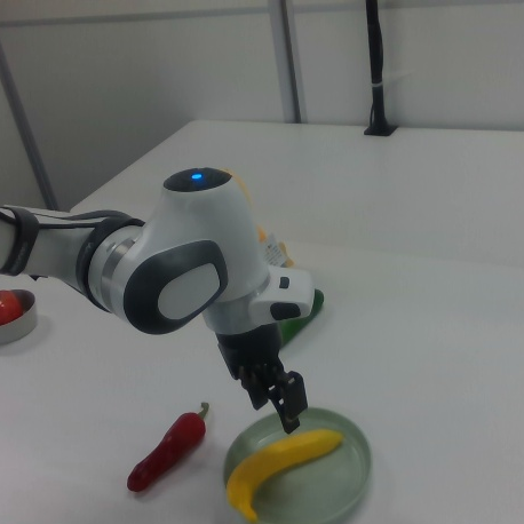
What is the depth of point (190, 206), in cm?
66.9
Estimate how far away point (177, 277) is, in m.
0.652
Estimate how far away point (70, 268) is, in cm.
71.8
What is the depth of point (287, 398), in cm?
79.8
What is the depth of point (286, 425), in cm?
85.8
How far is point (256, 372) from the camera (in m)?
0.822
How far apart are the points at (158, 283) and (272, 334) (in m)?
0.188
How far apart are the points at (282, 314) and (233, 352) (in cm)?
8.0
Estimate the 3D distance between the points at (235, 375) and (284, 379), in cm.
11.8
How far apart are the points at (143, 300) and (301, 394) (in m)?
0.250
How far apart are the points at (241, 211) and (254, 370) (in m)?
0.218
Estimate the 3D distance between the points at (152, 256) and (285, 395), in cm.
24.6
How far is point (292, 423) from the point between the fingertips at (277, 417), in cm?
4.7
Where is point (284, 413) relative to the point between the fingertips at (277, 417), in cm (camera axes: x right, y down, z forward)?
0.9, -1.6, -5.9
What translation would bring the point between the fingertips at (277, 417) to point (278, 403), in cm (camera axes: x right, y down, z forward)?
0.2, -2.9, -6.3
